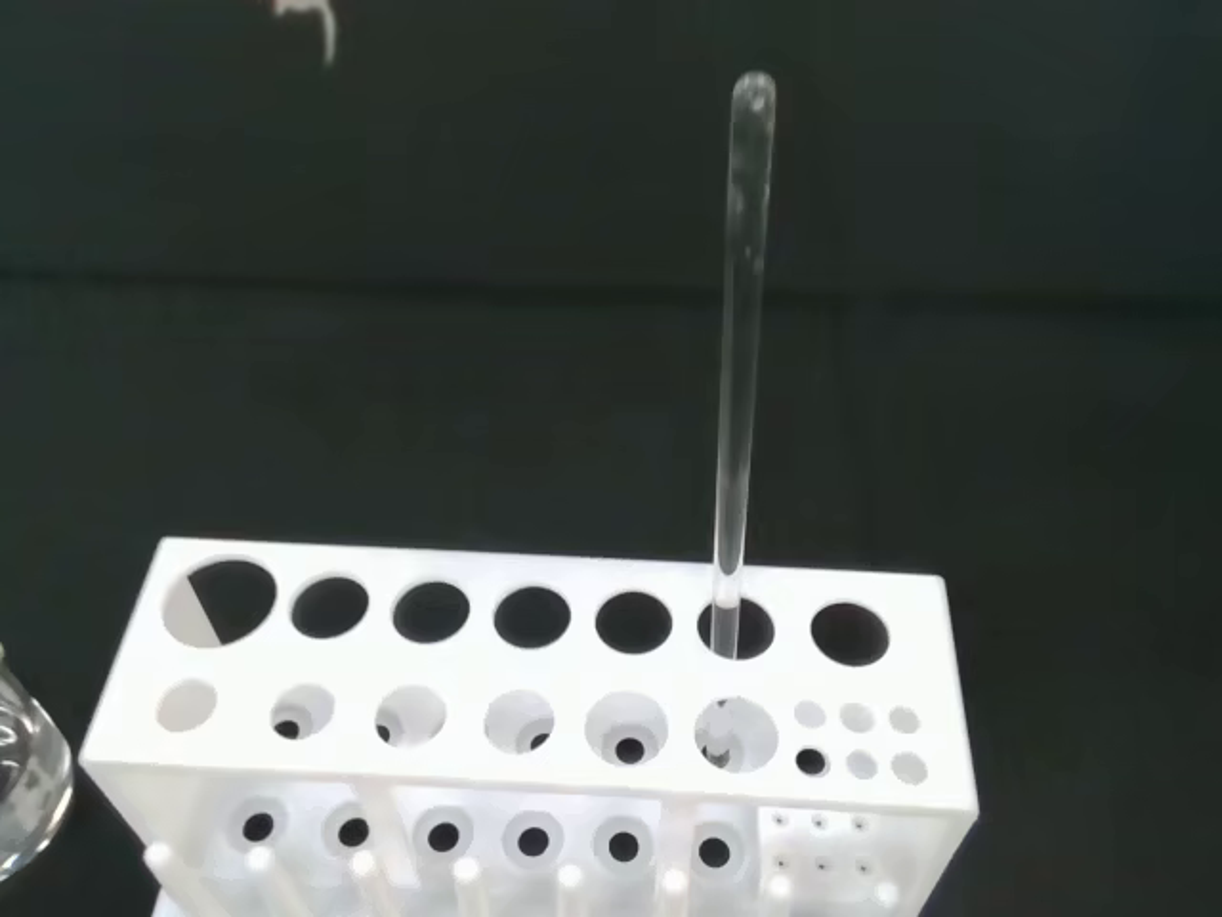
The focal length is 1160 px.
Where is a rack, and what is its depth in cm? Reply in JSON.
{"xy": [533, 765], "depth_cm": 29.7}
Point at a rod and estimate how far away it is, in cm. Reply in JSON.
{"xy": [736, 342], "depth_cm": 26.3}
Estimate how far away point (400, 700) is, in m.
0.316
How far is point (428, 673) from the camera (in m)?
0.314
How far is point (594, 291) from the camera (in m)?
0.538
